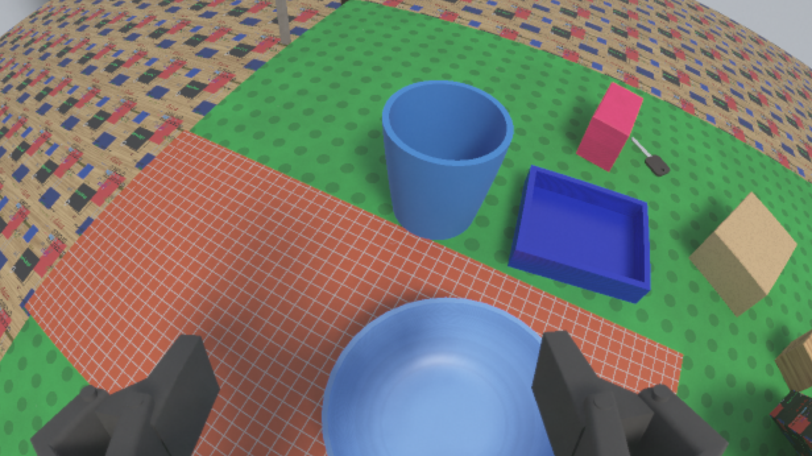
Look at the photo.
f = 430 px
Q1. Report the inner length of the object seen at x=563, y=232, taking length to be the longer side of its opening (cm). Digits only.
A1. 9.4

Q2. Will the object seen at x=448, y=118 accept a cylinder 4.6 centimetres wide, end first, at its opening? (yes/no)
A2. Yes

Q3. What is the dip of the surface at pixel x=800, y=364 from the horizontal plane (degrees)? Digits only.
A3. 90

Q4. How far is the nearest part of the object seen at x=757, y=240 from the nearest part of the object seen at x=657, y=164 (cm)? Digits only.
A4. 7.5

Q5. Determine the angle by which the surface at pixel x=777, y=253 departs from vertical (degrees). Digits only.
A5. 90

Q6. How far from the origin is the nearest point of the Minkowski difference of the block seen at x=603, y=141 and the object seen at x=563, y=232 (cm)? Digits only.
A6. 4.5

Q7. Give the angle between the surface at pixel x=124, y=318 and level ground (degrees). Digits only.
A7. 0

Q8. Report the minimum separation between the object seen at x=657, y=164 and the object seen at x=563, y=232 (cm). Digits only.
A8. 7.0

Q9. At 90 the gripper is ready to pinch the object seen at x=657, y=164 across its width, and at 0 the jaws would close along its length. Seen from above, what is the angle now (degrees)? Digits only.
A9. 66

